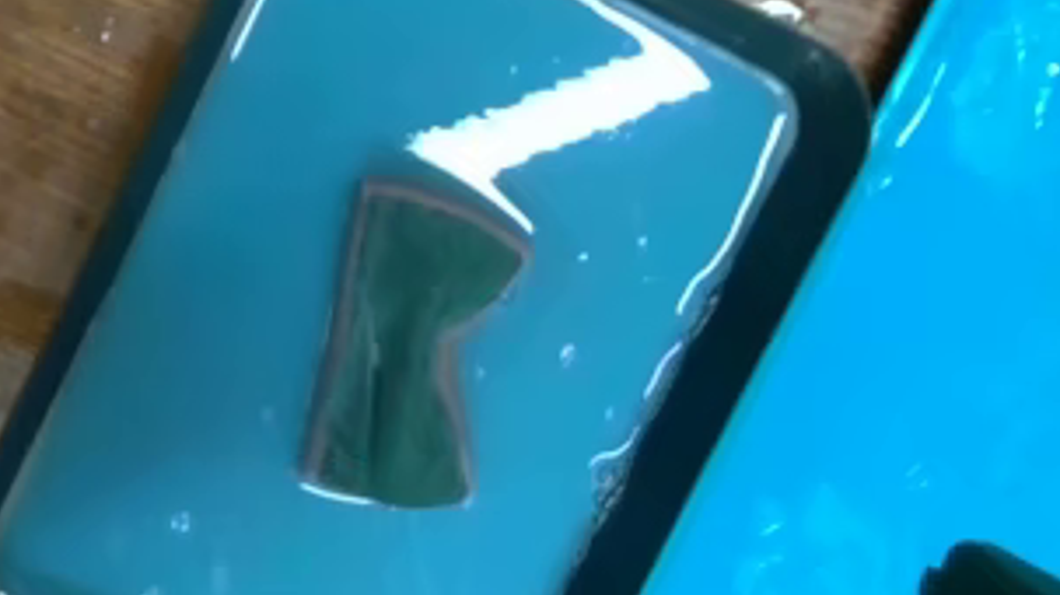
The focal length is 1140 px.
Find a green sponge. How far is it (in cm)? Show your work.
Pixel: (432, 253)
Opposite edges: (384, 501), (447, 199)
Apparent size = sqrt((447 - 384)^2 + (501 - 199)^2) = 309 px
Actual size ≈ 9.6 cm
Depth = focal length * actual size / apparent size = 1140 * 9.6 / 309 = 35.4 cm
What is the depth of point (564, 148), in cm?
35.2
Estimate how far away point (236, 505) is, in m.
0.357
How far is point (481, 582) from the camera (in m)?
0.361
